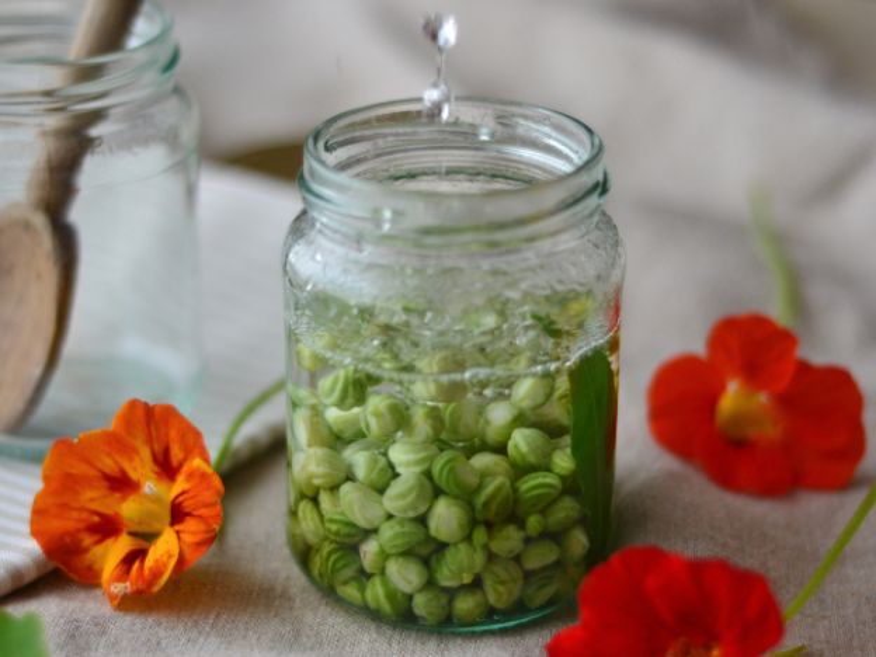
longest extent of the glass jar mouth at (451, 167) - 0.062 m
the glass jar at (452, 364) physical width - 0.065 m
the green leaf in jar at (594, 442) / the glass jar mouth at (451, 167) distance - 0.068 m
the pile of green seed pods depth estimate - 0.411 m
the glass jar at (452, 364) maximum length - 0.103 m
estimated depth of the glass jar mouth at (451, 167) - 0.449 m
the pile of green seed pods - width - 0.061 m
